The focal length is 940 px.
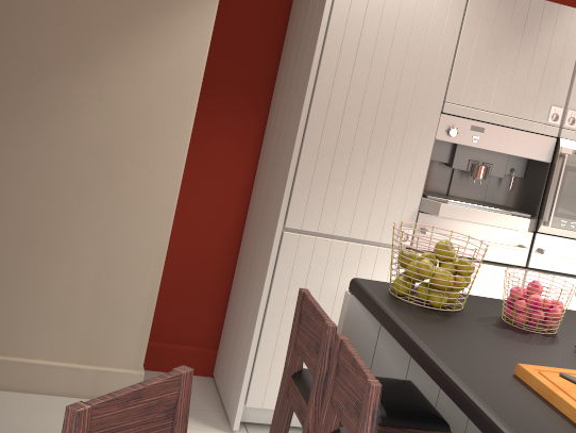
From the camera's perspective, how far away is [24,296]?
14.5 feet

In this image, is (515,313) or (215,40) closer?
(515,313)

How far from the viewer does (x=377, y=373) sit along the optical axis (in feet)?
11.3

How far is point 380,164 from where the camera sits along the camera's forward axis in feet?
14.1

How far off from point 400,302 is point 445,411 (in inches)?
24.4

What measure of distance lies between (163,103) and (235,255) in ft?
3.37

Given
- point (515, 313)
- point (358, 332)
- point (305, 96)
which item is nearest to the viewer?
point (515, 313)

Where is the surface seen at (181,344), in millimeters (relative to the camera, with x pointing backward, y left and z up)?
(-5072, 552, -663)

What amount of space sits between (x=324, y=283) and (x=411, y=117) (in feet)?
2.84

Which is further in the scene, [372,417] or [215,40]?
[215,40]

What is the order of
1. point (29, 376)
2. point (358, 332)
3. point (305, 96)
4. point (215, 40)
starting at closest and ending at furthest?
point (358, 332) < point (305, 96) < point (29, 376) < point (215, 40)

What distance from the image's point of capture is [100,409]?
1895 mm

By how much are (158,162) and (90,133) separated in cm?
33

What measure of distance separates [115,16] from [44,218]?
3.14 feet

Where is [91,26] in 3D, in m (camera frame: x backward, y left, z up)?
(-4.23, 0.86, 0.84)

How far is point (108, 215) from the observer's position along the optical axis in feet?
14.5

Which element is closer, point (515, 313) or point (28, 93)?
point (515, 313)

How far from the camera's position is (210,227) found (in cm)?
497

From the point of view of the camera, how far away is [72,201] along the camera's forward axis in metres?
4.37

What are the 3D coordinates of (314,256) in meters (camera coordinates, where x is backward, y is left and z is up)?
(-4.34, -0.12, -0.18)

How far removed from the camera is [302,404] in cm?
293

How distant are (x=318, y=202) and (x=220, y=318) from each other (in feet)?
3.64

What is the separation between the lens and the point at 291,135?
14.1 ft
